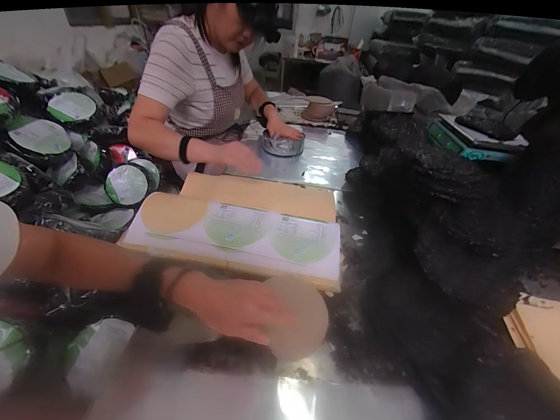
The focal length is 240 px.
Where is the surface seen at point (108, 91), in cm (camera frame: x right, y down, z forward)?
(-102.7, -70.9, 142.9)

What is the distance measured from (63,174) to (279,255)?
2.804ft

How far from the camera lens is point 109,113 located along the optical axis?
3.769 feet

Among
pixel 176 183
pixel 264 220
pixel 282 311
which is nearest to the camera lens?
pixel 282 311

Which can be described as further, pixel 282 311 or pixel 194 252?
pixel 194 252

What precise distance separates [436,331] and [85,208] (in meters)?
1.122

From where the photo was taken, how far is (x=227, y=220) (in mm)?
574

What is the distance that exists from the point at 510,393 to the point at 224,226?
0.553 m

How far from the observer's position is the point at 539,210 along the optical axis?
63.2cm

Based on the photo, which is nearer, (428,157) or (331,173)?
(428,157)

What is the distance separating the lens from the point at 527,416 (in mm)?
318

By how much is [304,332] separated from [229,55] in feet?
2.837

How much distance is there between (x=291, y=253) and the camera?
0.535m

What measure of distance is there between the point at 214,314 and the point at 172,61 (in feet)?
2.289

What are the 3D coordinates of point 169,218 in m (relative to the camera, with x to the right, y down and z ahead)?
(-0.264, 0.020, 0.570)

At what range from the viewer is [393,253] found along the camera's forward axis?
1.872 ft

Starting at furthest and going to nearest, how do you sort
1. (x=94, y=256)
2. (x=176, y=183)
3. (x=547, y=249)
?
1. (x=176, y=183)
2. (x=547, y=249)
3. (x=94, y=256)

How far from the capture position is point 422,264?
0.469 meters

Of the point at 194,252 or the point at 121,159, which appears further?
the point at 121,159

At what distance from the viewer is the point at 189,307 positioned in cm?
32.4

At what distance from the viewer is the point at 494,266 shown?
1.564 feet

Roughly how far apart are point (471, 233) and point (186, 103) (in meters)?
0.858

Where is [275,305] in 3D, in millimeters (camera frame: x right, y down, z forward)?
(-7, 148, 370)
